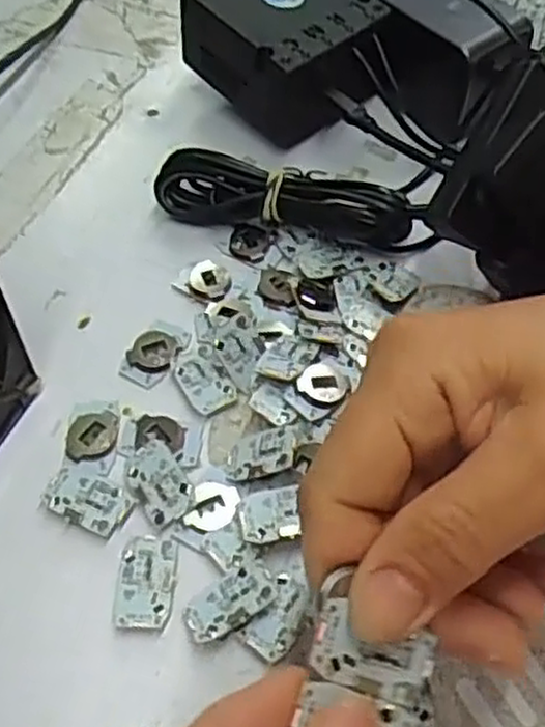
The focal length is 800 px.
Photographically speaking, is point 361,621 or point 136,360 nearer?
point 361,621

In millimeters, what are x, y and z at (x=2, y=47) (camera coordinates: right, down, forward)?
(-152, -178, 446)

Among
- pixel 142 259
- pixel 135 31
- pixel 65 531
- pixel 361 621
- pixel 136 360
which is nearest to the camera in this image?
pixel 361 621

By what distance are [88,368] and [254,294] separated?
7.4 cm

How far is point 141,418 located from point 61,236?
11.0 centimetres

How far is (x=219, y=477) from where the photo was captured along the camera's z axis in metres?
0.293

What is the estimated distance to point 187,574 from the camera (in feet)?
0.908

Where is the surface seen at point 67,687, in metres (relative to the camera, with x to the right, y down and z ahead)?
(-0.063, 0.099, 0.258)

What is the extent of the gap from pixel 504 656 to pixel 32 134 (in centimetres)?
33.1

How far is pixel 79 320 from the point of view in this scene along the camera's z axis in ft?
1.103

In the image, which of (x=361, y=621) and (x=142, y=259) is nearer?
(x=361, y=621)

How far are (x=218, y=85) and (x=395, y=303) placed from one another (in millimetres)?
150

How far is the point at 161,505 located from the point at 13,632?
0.195ft

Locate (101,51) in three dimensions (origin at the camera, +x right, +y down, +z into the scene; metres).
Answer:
(-0.096, -0.174, 0.441)

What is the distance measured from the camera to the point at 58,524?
0.929ft

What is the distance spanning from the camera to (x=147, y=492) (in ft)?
0.939

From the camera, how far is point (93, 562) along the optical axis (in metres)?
0.277

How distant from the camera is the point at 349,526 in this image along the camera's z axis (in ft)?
0.637

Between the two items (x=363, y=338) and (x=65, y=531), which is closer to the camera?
(x=65, y=531)

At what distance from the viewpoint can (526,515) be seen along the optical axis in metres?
0.181

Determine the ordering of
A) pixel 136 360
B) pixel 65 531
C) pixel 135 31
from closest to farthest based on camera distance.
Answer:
pixel 65 531 → pixel 136 360 → pixel 135 31

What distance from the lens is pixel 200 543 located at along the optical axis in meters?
0.280

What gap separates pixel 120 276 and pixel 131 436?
0.269ft
